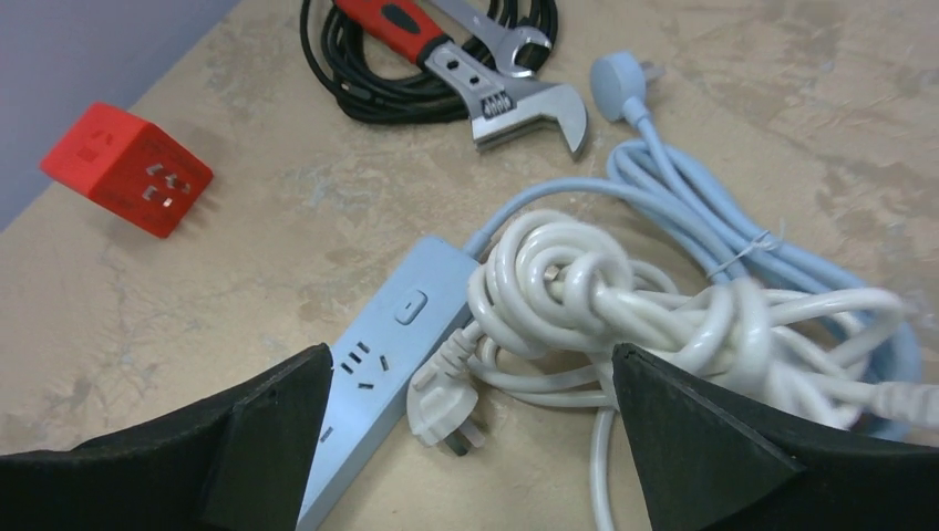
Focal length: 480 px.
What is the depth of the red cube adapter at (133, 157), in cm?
29.9
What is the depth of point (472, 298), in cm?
18.5
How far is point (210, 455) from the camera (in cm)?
8.1
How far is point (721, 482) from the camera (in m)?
0.084
